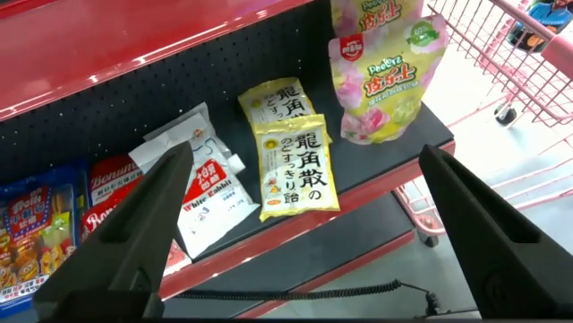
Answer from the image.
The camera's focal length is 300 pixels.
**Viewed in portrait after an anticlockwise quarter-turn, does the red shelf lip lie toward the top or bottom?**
bottom

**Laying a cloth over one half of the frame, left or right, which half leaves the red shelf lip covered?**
left

